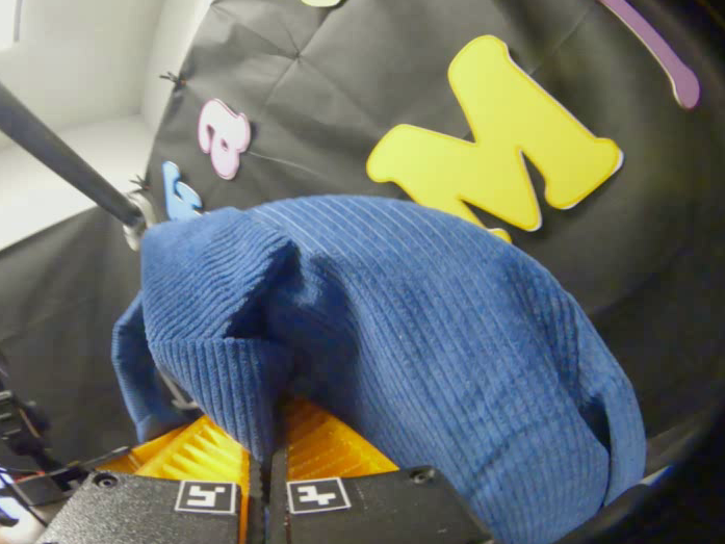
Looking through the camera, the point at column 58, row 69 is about 91 cm away.
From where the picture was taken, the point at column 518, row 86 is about 38 cm away.
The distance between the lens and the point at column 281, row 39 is 56 cm.
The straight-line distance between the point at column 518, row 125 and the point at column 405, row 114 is 19 cm.
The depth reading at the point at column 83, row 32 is 84 cm.
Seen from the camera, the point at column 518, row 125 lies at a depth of 41 cm.
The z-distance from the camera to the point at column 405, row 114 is 50 cm.
